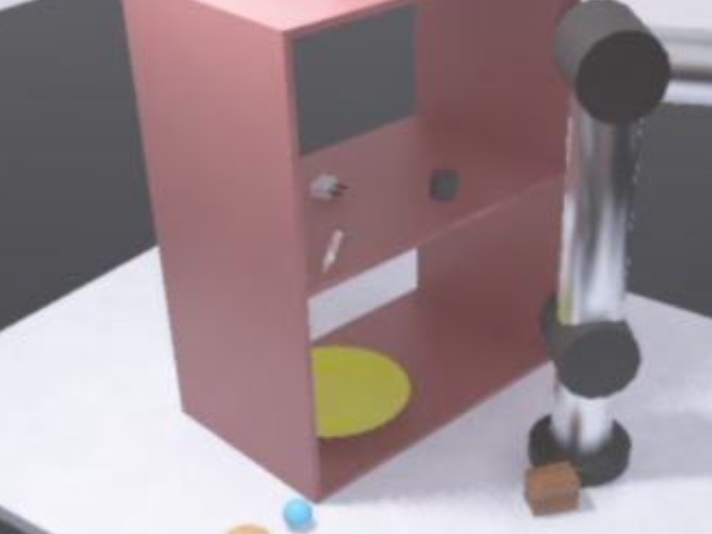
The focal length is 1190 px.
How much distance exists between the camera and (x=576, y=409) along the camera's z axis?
1.558 m

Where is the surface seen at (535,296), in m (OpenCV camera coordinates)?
(0.280, 0.046, 1.837)

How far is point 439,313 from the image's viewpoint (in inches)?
77.84

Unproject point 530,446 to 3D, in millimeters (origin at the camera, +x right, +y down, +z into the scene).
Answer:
(243, 249, 1622)

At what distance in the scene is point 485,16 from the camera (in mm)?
1717

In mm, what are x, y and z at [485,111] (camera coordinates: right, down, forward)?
(194, -230, 1782)

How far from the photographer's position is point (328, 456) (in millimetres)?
1651

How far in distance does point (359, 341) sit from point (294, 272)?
0.517m

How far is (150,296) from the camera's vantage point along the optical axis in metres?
2.078

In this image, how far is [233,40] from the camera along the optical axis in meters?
1.336

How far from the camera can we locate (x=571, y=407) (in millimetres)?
1559

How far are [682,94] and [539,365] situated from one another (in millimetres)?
611

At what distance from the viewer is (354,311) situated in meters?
2.013

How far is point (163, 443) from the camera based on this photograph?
5.607 feet
